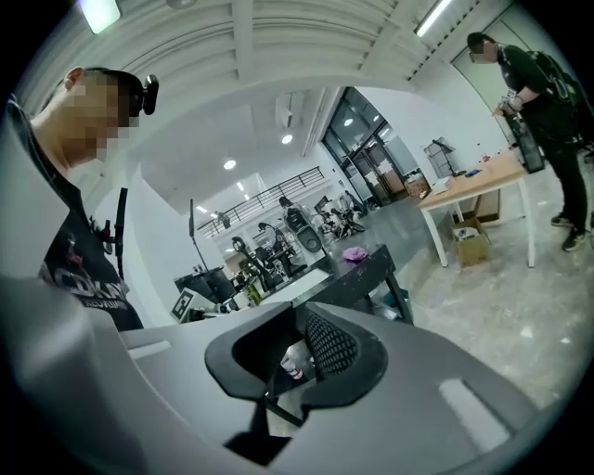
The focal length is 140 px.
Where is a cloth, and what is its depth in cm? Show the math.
Pixel: (354, 252)
Edge pixels: (342, 255), (368, 255)
Size in pixels = 368 - 342 = 26 px
Actual size ≈ 12.8 cm
Depth = focal length · actual size / size in pixels = 140 · 12.8 / 26 = 68.9 cm
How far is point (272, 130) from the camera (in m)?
4.928
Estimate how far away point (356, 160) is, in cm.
510.1
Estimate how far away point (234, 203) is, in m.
6.238
